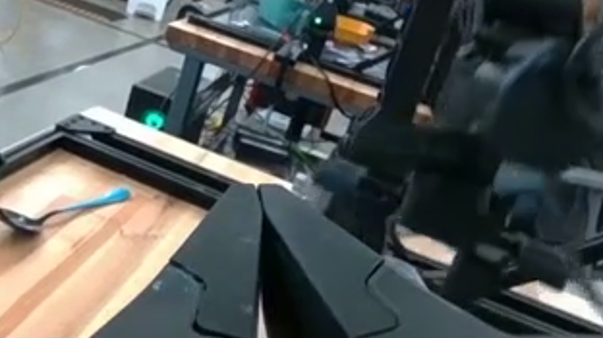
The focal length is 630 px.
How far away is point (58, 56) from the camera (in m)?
3.936

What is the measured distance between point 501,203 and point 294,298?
349mm

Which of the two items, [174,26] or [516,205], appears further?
[174,26]

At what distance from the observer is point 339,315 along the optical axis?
6.7cm

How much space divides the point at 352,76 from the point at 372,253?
1.786 metres

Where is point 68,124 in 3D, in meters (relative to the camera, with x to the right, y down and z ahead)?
(-0.309, -0.058, 0.795)

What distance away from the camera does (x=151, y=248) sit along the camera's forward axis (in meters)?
0.644

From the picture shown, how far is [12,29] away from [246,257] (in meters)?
4.652

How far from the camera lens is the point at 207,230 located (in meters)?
0.085

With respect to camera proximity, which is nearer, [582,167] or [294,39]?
[582,167]

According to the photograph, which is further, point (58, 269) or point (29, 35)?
point (29, 35)

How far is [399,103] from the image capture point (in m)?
0.677

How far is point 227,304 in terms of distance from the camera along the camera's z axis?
66mm

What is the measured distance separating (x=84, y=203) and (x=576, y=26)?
0.497m

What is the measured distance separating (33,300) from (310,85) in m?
1.344

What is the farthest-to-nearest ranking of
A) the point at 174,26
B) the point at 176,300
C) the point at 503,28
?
the point at 174,26, the point at 503,28, the point at 176,300

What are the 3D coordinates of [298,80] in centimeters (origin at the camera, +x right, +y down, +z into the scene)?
(-1.3, -25.4, 178.5)

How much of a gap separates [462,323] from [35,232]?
590mm

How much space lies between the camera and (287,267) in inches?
3.30

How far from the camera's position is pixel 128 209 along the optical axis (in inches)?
27.39

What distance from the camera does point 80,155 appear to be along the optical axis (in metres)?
0.770

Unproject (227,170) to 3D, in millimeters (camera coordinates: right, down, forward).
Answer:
(-105, 2, 867)

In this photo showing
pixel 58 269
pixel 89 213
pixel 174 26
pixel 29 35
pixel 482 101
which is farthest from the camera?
pixel 29 35
